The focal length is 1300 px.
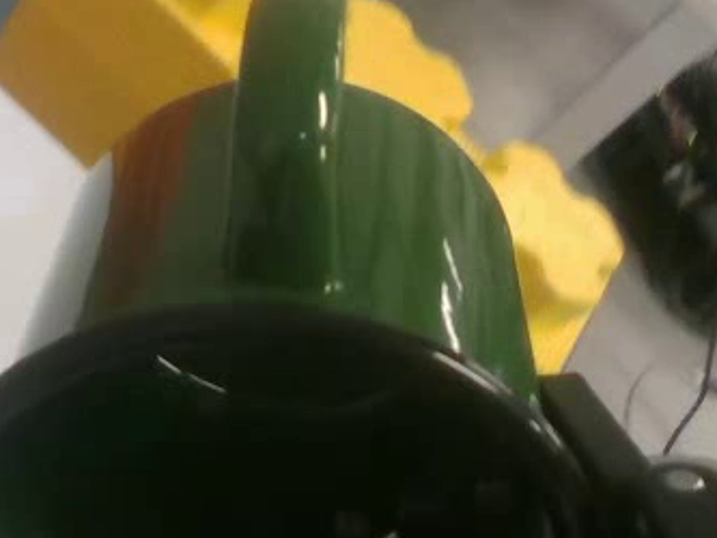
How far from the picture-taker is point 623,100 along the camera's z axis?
137.0 centimetres

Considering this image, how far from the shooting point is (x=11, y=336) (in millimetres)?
521

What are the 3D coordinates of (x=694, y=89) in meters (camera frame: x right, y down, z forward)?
(0.531, -0.286, 2.090)

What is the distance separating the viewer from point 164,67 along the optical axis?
34.63 inches

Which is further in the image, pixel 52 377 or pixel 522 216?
pixel 522 216

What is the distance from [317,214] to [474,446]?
32 millimetres

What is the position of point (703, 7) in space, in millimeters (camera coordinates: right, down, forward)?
(325, -248, 1245)

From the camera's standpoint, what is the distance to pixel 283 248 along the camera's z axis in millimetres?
137

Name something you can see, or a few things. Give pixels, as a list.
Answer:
- green mug [261, 429]

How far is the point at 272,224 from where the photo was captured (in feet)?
0.447

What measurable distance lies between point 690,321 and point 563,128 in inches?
27.19

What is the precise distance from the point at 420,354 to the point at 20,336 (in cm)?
41.1

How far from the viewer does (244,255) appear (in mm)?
137

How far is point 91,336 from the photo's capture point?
0.447ft

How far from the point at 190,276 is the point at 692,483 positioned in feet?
0.189

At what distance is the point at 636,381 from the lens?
72.44 inches
